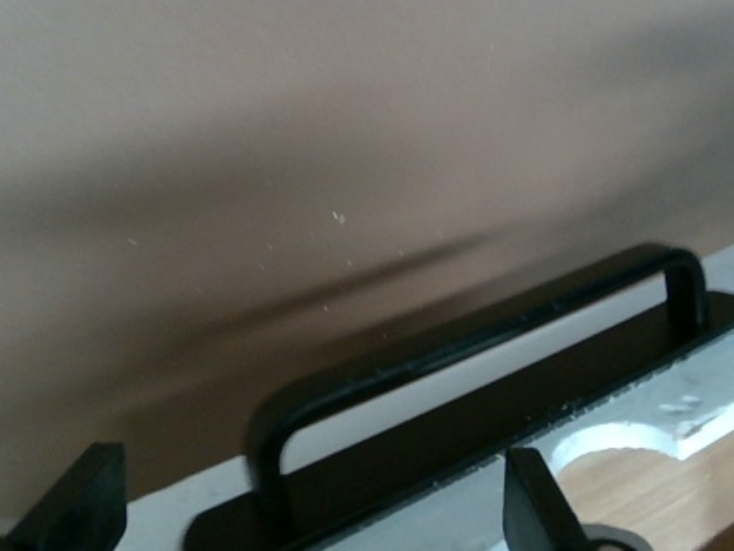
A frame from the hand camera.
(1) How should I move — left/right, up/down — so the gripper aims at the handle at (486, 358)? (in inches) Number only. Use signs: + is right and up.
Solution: 2.2, 0.3
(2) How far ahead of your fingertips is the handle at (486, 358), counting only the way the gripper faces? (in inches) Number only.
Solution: 2.5
